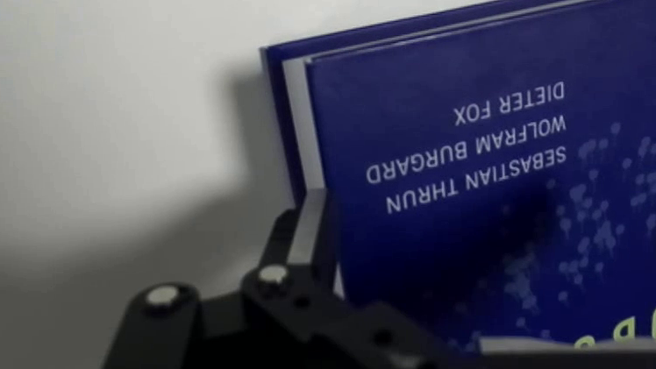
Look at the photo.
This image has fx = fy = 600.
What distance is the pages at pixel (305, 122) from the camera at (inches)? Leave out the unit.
6.2
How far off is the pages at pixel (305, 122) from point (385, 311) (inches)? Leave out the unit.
2.8
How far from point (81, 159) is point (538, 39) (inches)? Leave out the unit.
5.0
